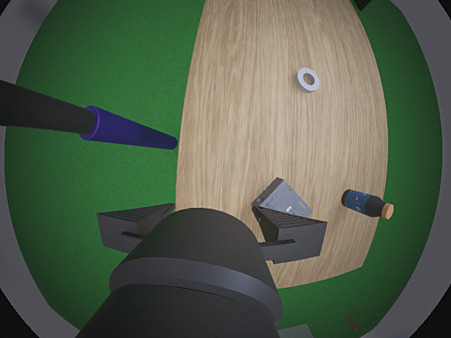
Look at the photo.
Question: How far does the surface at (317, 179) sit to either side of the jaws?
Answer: Maybe 22.6 centimeters right.

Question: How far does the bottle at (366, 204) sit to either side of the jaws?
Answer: Maybe 31.0 centimeters right.

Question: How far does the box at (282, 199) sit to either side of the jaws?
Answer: Maybe 12.2 centimeters right.

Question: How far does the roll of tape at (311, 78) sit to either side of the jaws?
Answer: Maybe 21.9 centimeters right.

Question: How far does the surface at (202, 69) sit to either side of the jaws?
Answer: Maybe 3.7 centimeters left.

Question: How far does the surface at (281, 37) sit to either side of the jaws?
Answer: Maybe 16.1 centimeters right.

